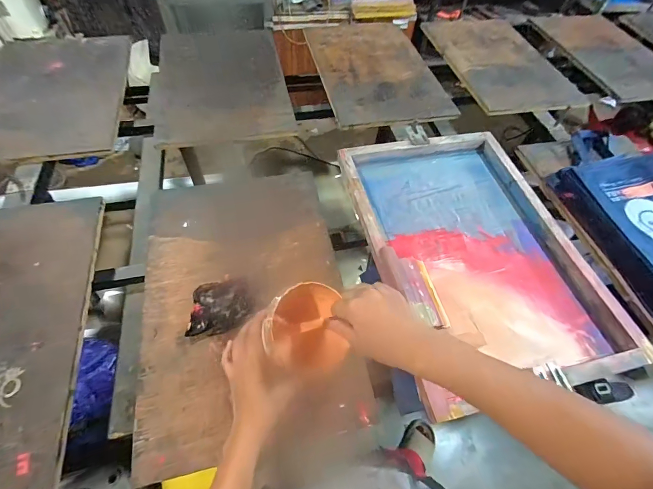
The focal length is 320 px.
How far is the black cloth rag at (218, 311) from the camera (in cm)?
61.8
